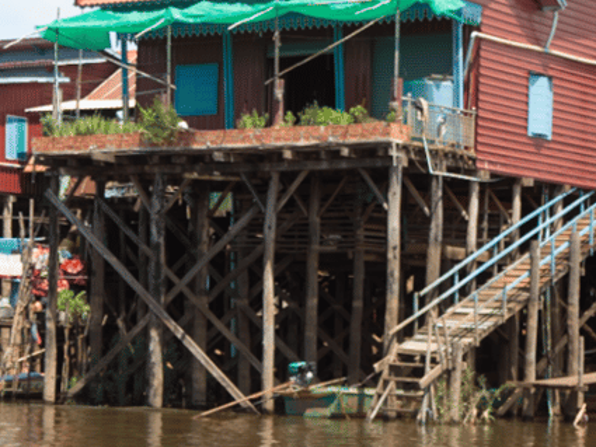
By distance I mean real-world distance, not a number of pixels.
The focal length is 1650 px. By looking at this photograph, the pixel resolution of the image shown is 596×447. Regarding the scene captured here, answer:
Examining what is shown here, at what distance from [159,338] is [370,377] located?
4276 mm

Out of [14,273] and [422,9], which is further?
[14,273]

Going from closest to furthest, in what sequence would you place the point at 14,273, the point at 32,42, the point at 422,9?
the point at 422,9
the point at 14,273
the point at 32,42

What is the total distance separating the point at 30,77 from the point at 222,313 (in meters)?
11.6

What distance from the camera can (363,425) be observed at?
27267mm

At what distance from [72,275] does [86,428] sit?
41.8 ft

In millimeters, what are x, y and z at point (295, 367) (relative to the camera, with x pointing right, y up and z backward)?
(-49, -2550, -29223)

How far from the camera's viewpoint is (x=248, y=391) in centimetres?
3202

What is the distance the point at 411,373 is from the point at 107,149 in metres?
7.50

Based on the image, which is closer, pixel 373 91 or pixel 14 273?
pixel 373 91

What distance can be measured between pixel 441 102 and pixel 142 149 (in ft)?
18.5

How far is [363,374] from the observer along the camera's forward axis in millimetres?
32680

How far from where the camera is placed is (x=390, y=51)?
3115 centimetres

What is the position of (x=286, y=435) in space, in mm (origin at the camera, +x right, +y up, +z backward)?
(-173, -3279, -25662)

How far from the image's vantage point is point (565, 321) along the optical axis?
32.4 meters

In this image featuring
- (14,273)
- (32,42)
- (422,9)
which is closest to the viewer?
(422,9)

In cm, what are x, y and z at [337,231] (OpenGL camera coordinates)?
(76, -16, -3210)

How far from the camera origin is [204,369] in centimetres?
3176

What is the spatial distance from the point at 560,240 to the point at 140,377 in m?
8.98

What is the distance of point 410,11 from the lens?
29.9 m

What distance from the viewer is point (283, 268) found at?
3257 cm

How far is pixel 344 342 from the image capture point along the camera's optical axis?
35490mm
